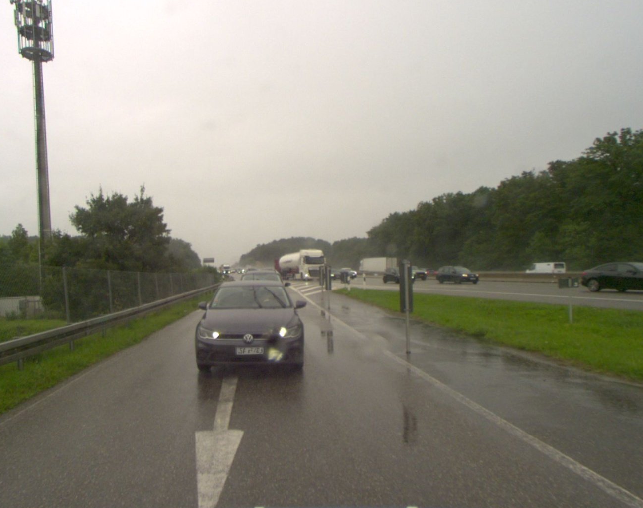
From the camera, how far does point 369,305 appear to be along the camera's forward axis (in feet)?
66.4

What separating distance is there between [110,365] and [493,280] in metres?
44.0

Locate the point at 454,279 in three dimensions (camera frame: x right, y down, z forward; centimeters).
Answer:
(1099, 232, 4108)

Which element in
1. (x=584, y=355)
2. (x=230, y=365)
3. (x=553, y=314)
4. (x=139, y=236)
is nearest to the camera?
(x=230, y=365)

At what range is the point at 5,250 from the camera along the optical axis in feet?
192

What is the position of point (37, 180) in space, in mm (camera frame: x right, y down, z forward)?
(-40067, -10438, 58953)

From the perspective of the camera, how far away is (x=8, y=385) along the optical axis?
600cm

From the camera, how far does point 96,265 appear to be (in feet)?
73.3

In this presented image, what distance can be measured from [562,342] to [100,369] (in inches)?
366

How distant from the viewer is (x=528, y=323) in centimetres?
1353

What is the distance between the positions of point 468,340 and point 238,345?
21.6 ft

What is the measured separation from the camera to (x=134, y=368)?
7.77 metres

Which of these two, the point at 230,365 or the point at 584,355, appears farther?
the point at 584,355

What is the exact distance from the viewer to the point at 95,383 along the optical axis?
667 centimetres

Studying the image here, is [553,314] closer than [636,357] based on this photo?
No

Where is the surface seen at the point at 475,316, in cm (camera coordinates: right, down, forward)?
(485, 207, 1558)

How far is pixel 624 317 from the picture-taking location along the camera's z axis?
12504mm

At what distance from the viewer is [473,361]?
28.0 ft

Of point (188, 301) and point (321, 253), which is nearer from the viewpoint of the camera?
point (188, 301)

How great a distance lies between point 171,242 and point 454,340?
19328 mm

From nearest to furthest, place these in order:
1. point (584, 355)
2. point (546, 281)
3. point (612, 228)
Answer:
1. point (584, 355)
2. point (546, 281)
3. point (612, 228)

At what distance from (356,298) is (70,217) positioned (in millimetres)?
16837

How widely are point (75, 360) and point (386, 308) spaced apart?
1252 cm
